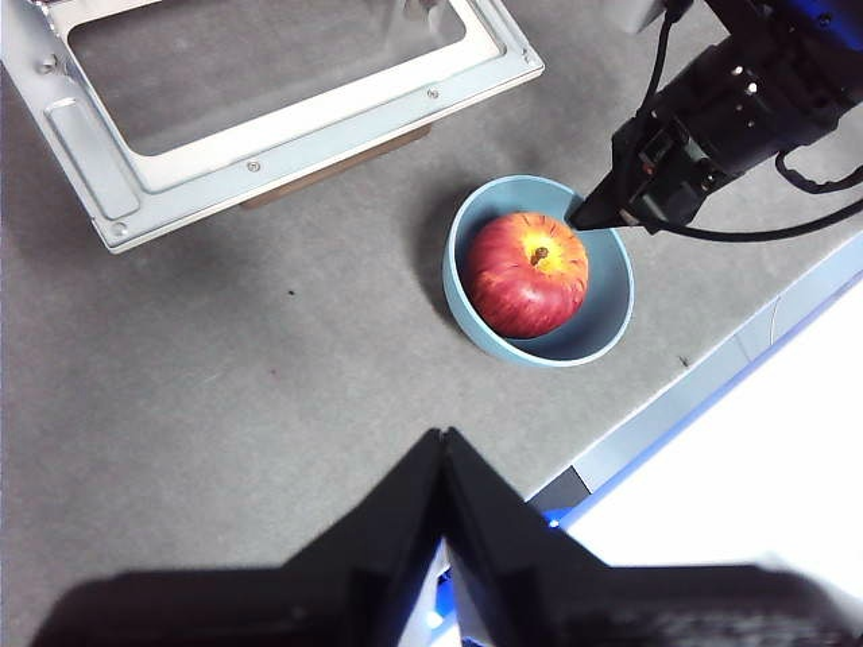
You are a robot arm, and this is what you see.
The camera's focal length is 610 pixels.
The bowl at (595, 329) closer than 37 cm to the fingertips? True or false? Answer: true
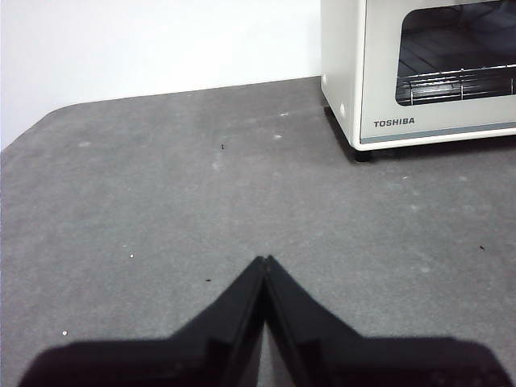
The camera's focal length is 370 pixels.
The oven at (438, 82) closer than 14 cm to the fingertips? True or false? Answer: false
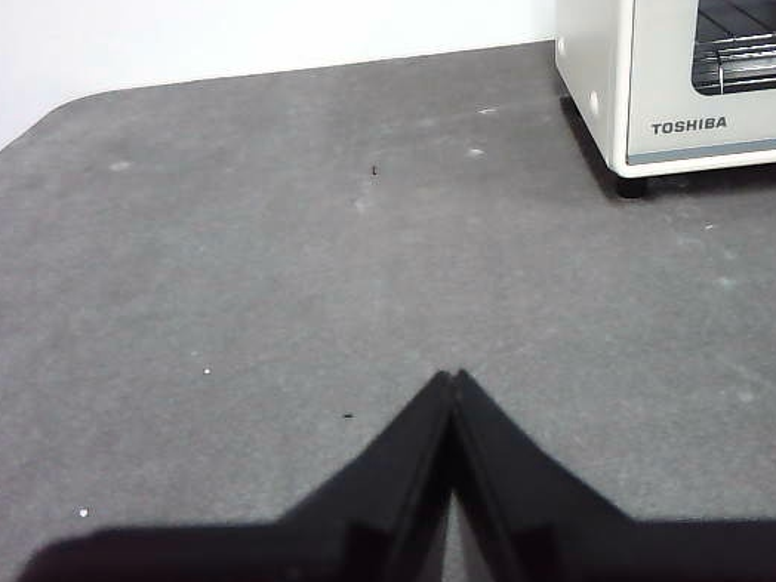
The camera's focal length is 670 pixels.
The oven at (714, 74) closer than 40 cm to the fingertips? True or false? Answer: true
